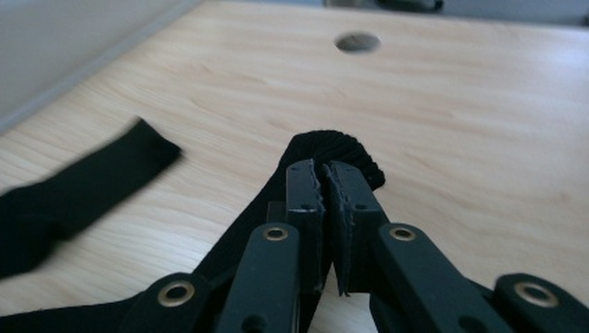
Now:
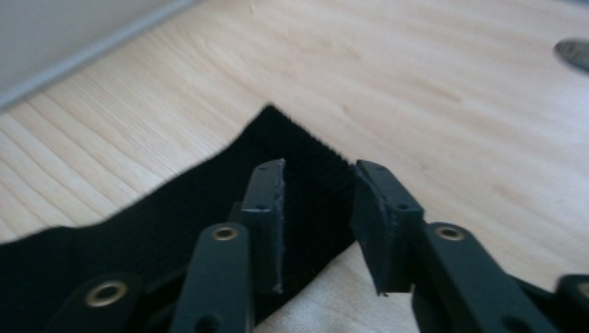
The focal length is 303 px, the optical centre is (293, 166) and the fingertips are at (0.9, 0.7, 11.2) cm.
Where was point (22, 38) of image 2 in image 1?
out of view
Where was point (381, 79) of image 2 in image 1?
[220, 80]
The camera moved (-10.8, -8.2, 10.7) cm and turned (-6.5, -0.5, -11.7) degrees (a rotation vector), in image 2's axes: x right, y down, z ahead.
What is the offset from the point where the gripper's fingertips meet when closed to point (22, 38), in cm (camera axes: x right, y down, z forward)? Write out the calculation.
Match in image 1: out of view, so can't triangulate
Depth ≈ 17.1 cm
Right of the camera = (x - centre x) · depth / focal length = (22 - 293) · 17.1 / 303 = -15.3 cm
Down from the camera = (y - centre y) · depth / focal length = (38 - 166) · 17.1 / 303 = -7.2 cm
From the fingertips = (right, down, depth) - fingertips = (-15.3, -7.2, 17.1) - (0.9, 0.7, 11.2) = (-16.2, -7.9, 5.9) cm
Between the fingers? no
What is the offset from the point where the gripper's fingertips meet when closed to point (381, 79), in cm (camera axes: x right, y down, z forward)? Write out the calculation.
Match in image 1: (220, 80)
Lens distortion: small
Corrected for the turn = (220, 80) rotated by (6.5, 0.5, 11.7) degrees = (243, 28)
Parallax in x = 243 - 381 = -138 px
Pixels from centre = 243 - 293 = -50 px
Depth = (focal length · move right - pixels from centre · move ahead) / parallax = (303 · (-10.8) - (-50) · 10.7) / (-138) = (-3272.4 - (-535)) / (-138) = -2737.4 / (-138) = 19.8 cm
Right of the camera = (x - centre x) · depth / focal length = (381 - 293) · 19.8 / 303 = 5.8 cm
Down from the camera = (y - centre y) · depth / focal length = (79 - 166) · 19.8 / 303 = -5.7 cm
From the fingertips = (right, down, depth) - fingertips = (5.8, -5.7, 19.8) - (0.9, 0.7, 11.2) = (4.9, -6.4, 8.6) cm
Between the fingers? no
